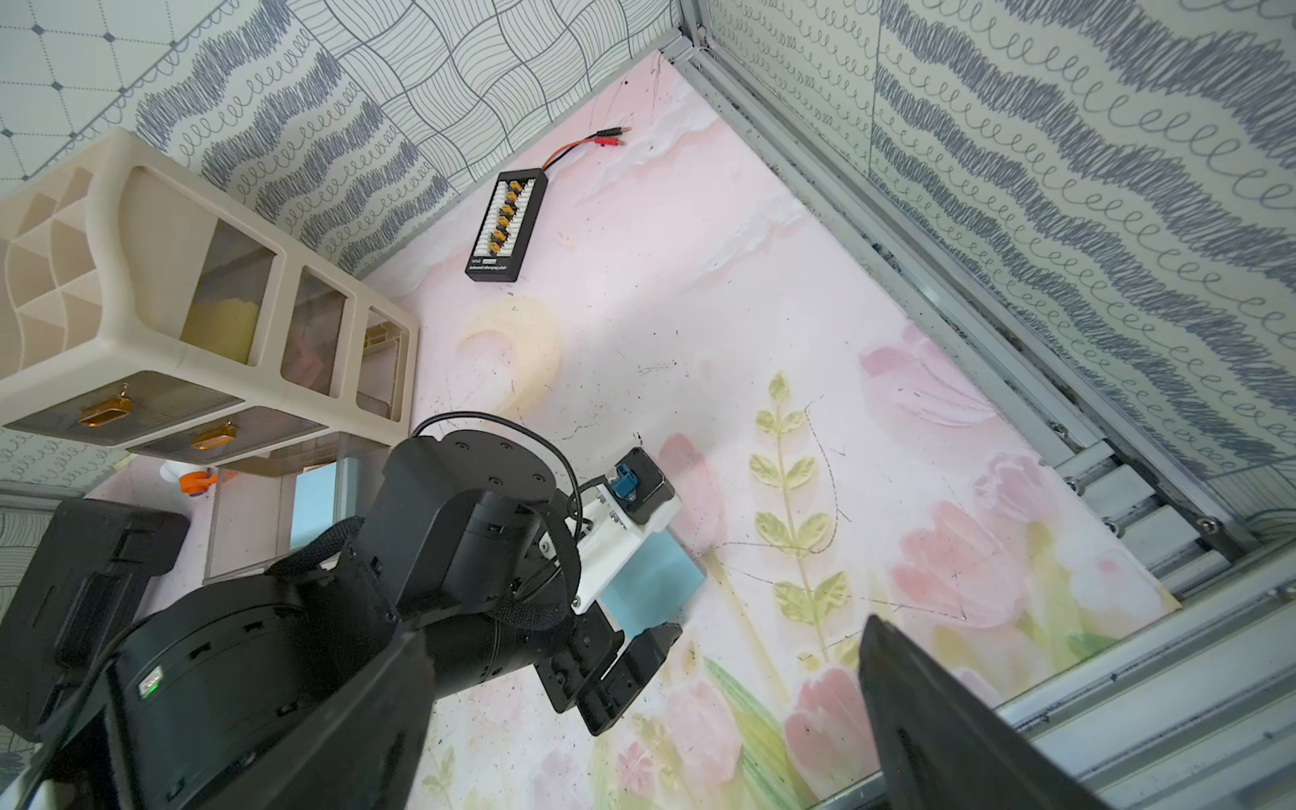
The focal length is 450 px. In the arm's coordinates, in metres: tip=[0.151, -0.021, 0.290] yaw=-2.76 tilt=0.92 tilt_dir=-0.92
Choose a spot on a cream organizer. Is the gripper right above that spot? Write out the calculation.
Cream organizer: at (191, 341)
Where the gripper would land: (768, 623)
Offset right in the picture ≈ -0.382 m
Offset up in the picture ≈ 0.176 m
Picture right, in the arm's axes = (cos(yaw), sin(yaw)) = (cos(-2.76), sin(-2.76)) = (-0.928, -0.372)
Picture up, in the arm's axes = (-sin(yaw), cos(yaw)) = (0.372, -0.928)
Move = offset right * picture right + offset up * picture up = -0.382 * (-0.928, -0.372) + 0.176 * (0.372, -0.928) = (0.420, -0.021) m
New position = tip + move = (0.151, -0.021) + (0.420, -0.021) = (0.571, -0.042) m
Length of the move = sqrt(0.420^2 + (-0.021)^2) = 0.421 m
Lined up (within 0.02 m)? 0.421 >= 0.02, so no
